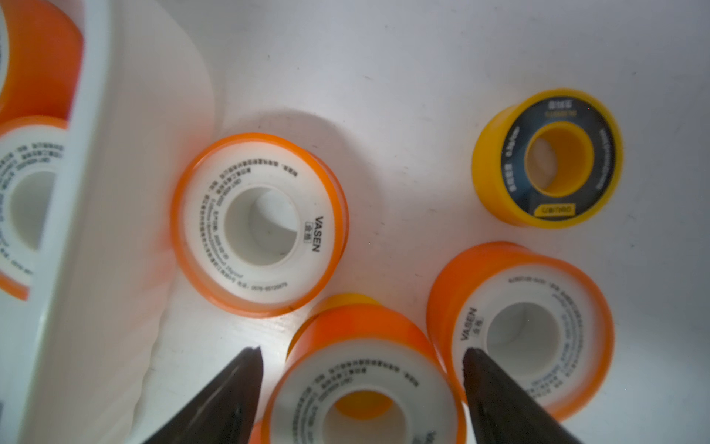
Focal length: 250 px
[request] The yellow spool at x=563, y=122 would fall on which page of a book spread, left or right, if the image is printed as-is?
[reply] right
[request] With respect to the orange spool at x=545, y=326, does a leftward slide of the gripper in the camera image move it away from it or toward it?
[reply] away from it
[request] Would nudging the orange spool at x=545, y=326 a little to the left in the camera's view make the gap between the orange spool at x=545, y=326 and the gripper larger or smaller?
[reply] smaller
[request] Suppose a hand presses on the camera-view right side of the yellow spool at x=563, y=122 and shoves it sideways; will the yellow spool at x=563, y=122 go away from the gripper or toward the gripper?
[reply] toward the gripper
